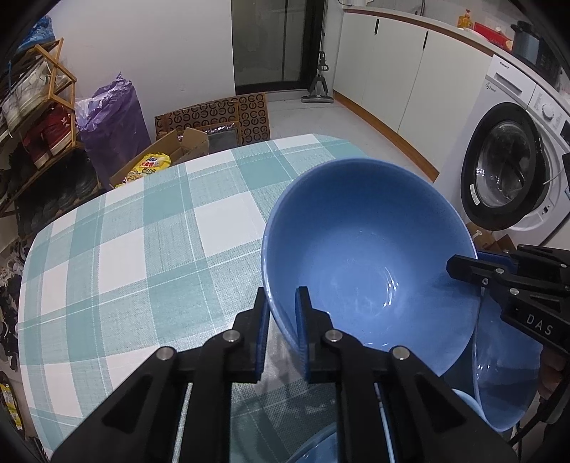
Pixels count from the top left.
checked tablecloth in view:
yes
